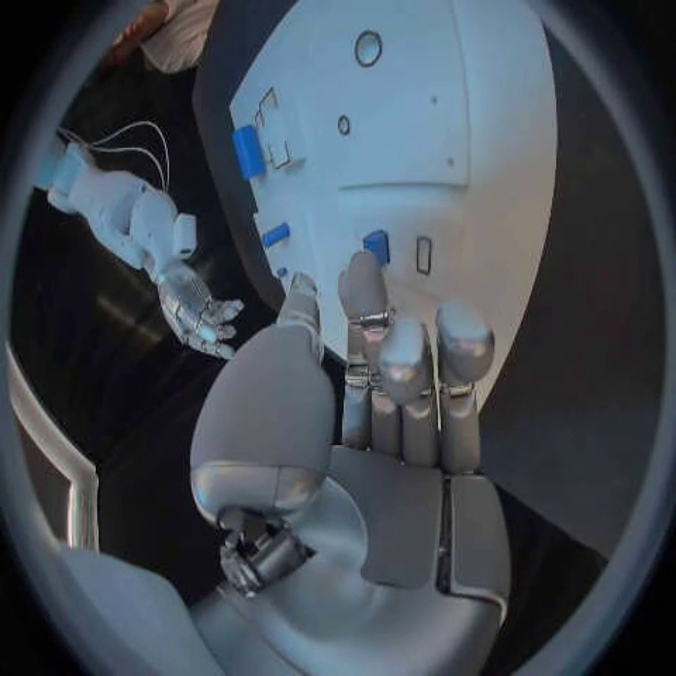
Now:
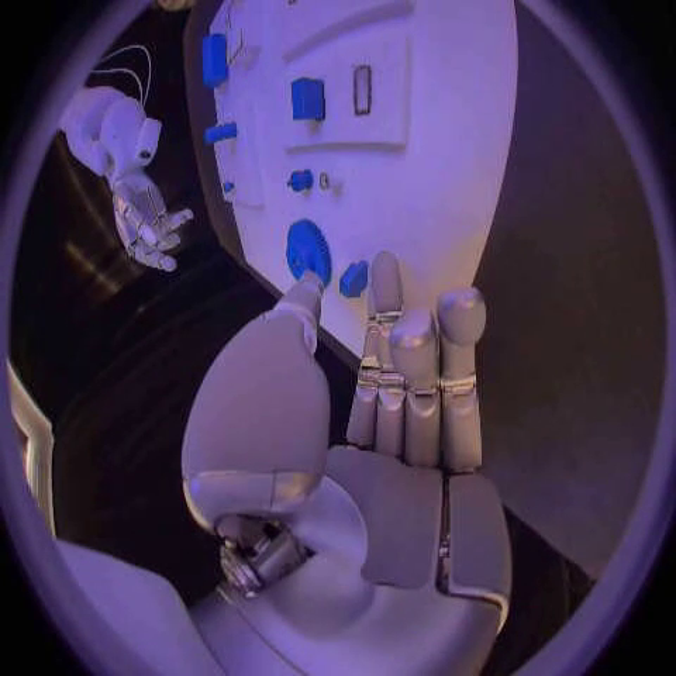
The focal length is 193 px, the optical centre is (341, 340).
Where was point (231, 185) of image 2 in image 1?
[284, 271]
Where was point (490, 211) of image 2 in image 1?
[510, 339]
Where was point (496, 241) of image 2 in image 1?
[513, 354]
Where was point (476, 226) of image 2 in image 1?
[500, 346]
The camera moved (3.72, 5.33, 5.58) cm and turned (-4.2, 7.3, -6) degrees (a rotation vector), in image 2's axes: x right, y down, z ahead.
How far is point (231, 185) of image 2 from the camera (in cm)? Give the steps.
Match in image 1: (284, 271)
Lens distortion: too large to triangulate
Depth ≈ 21.7 cm
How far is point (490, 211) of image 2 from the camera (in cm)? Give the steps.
Match in image 1: (510, 339)
Lens distortion: too large to triangulate
Depth ≈ 6.9 cm
